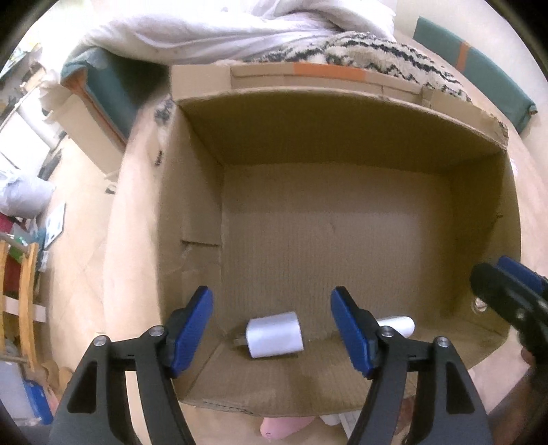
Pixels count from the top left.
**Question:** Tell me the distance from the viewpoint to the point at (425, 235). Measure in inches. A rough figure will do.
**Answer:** 7 inches

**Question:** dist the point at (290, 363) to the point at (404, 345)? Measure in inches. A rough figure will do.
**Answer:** 4 inches

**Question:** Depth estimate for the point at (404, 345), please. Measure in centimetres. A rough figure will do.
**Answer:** 6 centimetres

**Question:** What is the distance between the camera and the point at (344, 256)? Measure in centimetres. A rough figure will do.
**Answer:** 19 centimetres

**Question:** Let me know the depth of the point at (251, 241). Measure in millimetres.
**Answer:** 197 millimetres

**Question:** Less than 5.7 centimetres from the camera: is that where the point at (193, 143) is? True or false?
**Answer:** false

